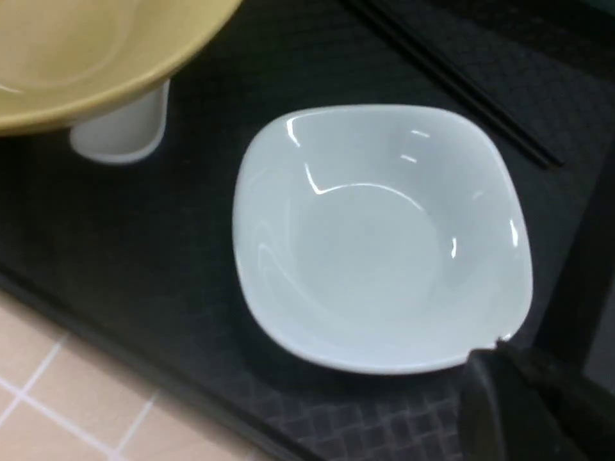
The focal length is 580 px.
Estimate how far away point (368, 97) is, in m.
0.317
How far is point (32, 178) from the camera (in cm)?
27.6
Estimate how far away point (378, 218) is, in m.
0.284
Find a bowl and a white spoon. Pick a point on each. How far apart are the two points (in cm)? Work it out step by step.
Bowl: pixel (33, 57), depth ≈ 28.7 cm
White spoon: pixel (122, 134), depth ≈ 28.5 cm
Offset across the image ≈ 5.8 cm
Depth offset = 28.7 − 28.5 = 0.2 cm
Total distance = √(offset across the image² + depth offset²) = √(5.8² + 0.2²) = 5.8 cm
